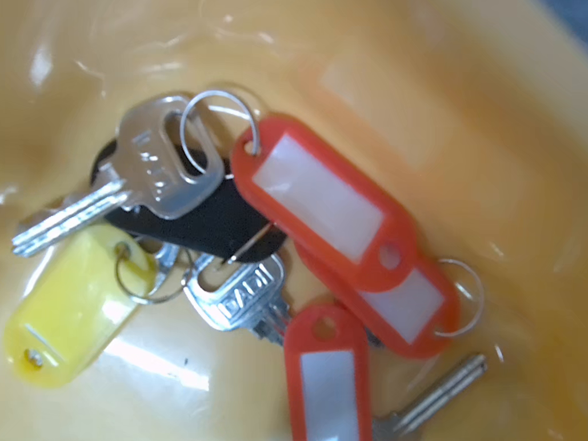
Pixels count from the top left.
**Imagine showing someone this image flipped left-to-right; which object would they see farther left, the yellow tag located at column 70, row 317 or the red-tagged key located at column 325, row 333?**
the red-tagged key

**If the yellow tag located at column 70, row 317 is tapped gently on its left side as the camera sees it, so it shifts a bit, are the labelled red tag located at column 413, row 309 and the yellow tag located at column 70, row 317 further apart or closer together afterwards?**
closer together

